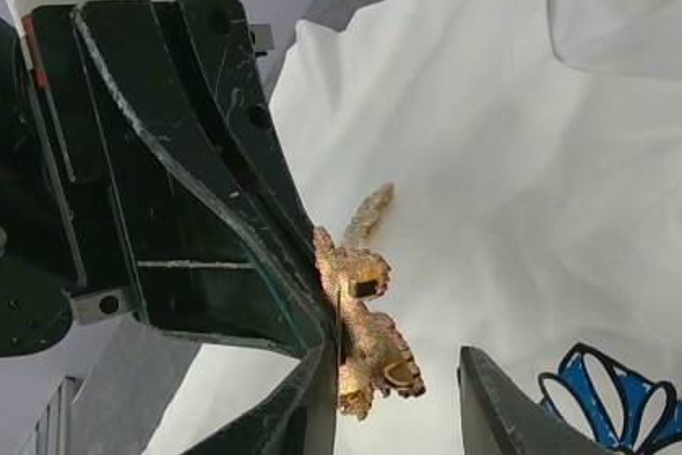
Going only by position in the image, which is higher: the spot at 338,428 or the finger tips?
the finger tips
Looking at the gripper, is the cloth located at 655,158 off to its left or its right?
right
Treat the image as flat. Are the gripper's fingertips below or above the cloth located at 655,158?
below
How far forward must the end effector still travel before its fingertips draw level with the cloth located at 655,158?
10.4 centimetres
